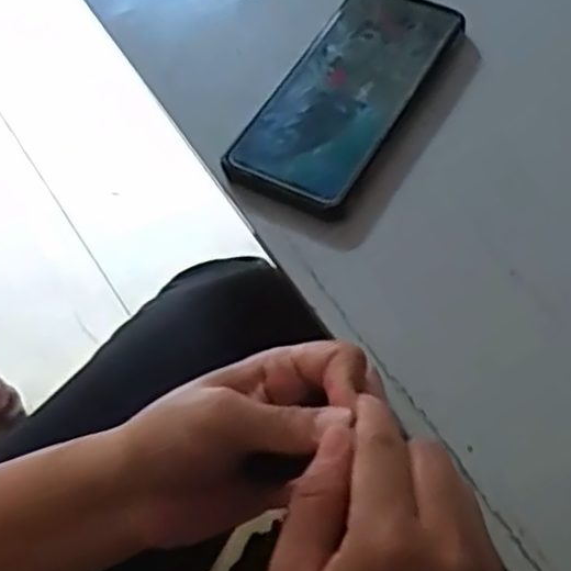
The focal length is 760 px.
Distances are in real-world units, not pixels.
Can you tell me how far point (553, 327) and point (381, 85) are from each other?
0.586ft

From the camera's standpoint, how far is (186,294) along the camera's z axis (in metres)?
0.579

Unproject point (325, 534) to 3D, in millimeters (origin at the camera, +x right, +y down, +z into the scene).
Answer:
(15, 85, 265)

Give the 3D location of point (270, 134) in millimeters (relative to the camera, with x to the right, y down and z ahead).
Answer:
(-7, -88, 445)

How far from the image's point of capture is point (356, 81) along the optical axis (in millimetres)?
451

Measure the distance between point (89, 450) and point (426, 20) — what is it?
31.4cm

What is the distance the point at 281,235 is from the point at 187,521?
15.7 centimetres

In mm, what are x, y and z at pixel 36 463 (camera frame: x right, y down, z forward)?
(-105, 77, 356)

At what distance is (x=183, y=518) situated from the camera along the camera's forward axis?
335 mm

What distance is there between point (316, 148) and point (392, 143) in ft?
0.143

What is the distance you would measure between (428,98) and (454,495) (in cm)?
26.0

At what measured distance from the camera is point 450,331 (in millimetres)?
393

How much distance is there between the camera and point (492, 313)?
0.386 m

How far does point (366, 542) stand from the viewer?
0.819 feet

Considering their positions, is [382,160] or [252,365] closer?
[252,365]

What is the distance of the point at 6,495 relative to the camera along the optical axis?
13.88 inches

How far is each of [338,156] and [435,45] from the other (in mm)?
99

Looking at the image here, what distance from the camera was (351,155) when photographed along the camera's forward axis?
1.412 feet

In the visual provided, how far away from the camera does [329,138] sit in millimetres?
438
